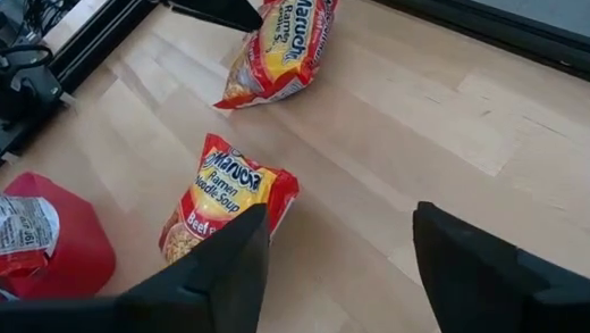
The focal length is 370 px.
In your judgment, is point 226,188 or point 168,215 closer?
point 226,188

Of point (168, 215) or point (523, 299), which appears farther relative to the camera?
point (168, 215)

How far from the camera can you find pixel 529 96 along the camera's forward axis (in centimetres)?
27.0

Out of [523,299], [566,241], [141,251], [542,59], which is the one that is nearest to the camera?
[523,299]

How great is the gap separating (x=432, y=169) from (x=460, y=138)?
0.109 ft

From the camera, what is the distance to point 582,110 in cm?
25.0

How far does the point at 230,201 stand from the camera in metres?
0.267

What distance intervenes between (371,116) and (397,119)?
0.92 inches

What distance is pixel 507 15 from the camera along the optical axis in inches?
11.22

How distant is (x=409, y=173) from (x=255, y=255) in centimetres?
21.9

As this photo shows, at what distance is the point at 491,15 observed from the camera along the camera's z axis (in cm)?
29.2

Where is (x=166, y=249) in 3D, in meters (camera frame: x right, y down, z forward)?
(-0.104, 0.067, 0.303)

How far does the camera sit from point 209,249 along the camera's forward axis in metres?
0.077

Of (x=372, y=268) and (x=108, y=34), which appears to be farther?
(x=108, y=34)

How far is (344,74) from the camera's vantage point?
350 mm

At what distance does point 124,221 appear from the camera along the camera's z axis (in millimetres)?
387

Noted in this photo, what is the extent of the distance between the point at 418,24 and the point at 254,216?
12.19 inches

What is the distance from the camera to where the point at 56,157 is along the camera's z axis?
48.0cm

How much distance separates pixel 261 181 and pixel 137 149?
9.09 inches

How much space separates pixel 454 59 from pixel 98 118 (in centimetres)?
42.6

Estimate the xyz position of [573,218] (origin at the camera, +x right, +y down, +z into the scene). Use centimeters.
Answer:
(18.0, 3.4, 22.8)

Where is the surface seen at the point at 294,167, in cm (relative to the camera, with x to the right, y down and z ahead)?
(0.0, 0.1, 33.0)

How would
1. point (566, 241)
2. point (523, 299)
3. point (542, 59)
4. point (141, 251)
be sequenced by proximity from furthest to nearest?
1. point (141, 251)
2. point (542, 59)
3. point (566, 241)
4. point (523, 299)
